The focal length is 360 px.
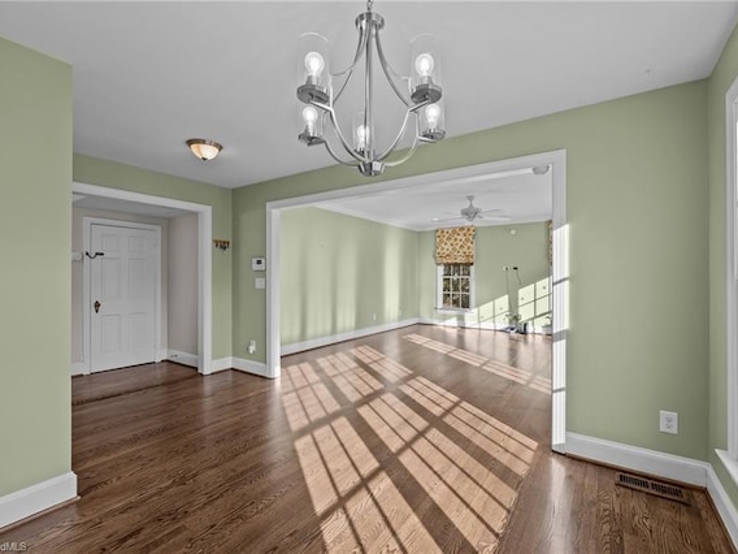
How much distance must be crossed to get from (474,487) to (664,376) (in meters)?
1.40

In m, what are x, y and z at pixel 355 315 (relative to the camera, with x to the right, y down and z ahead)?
(-0.26, 0.79, 7.37)

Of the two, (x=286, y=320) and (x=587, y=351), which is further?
(x=286, y=320)

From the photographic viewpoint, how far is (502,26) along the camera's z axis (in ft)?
5.67

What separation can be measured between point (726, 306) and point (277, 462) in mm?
2835

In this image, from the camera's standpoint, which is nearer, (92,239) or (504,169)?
(504,169)

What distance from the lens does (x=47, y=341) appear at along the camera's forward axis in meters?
2.10

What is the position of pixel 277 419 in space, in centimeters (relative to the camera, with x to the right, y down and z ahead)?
(-82, 128, 328)

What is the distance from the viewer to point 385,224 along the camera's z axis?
8.25 metres

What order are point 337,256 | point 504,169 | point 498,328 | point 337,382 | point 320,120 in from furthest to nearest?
point 498,328 → point 337,256 → point 337,382 → point 504,169 → point 320,120

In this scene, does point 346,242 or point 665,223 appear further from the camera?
point 346,242

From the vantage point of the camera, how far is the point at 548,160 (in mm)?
2603

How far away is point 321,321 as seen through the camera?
6.55 metres

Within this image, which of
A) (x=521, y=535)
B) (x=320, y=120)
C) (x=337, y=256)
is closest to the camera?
(x=521, y=535)

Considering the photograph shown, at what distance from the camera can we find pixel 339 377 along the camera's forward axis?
179 inches

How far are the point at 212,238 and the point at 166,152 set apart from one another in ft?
4.65

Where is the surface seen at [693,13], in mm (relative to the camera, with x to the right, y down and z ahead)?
(1513, -1226, 1595)

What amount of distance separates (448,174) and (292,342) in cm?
399

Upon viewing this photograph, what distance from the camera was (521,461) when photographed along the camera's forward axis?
2437 mm

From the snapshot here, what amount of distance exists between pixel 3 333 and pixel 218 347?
3121 millimetres

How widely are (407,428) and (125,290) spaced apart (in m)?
4.74

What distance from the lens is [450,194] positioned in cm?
545

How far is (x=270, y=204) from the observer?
4.66 m
